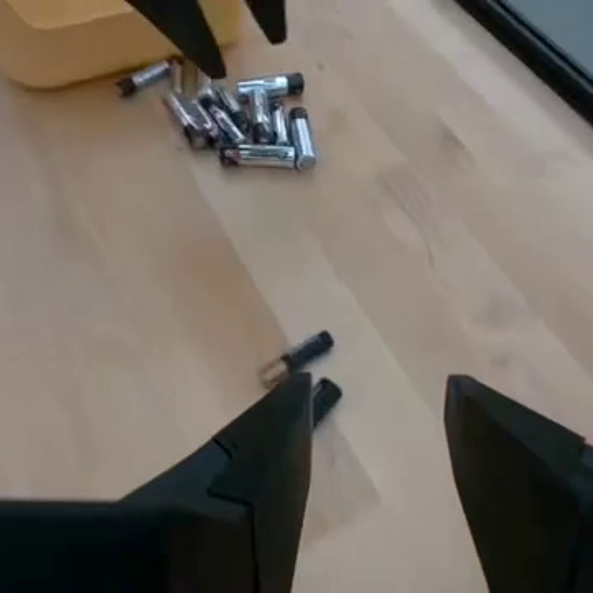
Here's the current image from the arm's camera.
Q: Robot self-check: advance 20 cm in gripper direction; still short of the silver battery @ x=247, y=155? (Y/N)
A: Y
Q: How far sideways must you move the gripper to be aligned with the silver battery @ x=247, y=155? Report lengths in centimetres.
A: left: 6.4 cm
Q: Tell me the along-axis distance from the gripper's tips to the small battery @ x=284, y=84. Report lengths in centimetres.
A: around 30.6 cm
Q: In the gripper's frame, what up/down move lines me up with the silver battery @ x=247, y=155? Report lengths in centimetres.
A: up: 2.3 cm
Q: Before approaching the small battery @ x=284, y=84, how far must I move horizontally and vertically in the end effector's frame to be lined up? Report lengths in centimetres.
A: left: 4.4 cm / up: 6.6 cm
